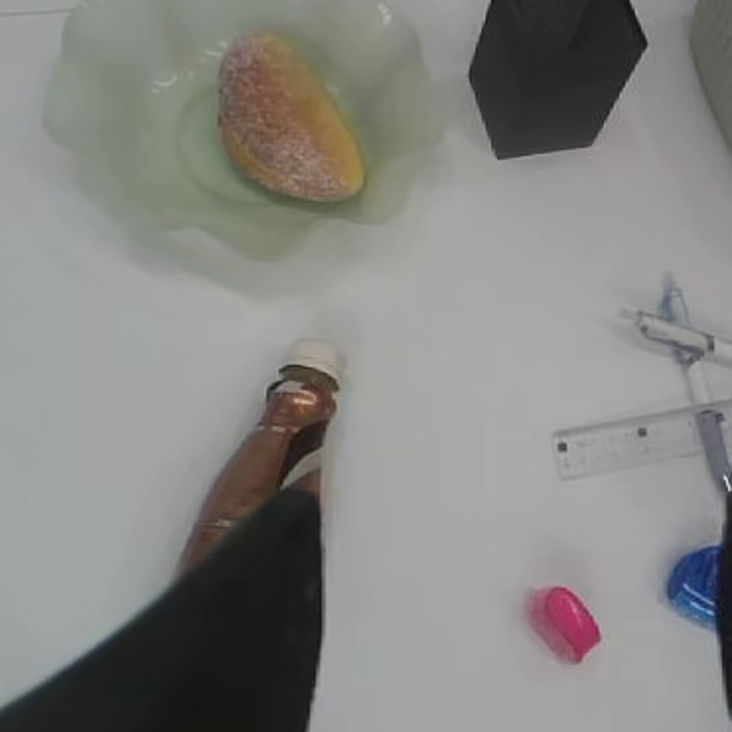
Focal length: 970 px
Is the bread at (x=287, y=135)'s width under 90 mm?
yes

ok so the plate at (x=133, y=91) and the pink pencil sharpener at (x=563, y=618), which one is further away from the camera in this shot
That's the plate.

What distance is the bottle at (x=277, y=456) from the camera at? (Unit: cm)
I'd estimate 48.1 cm.

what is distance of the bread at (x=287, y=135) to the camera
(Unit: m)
0.547 m, roughly.

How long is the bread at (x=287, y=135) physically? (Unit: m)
Somewhere around 0.105 m.

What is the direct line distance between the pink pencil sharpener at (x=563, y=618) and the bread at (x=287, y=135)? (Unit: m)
Roughly 0.302 m in a straight line.

